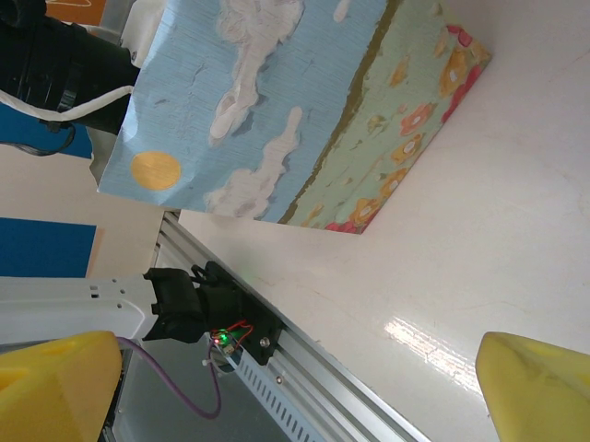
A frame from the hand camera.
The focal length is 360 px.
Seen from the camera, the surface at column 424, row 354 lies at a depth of 13 inches.
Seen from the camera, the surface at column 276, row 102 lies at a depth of 9 inches.
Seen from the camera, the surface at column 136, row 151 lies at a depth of 8 inches.
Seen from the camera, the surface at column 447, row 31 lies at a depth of 10 inches.
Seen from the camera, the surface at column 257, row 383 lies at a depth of 20 inches.
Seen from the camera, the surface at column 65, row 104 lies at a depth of 8 inches.
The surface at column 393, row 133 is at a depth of 12 inches.
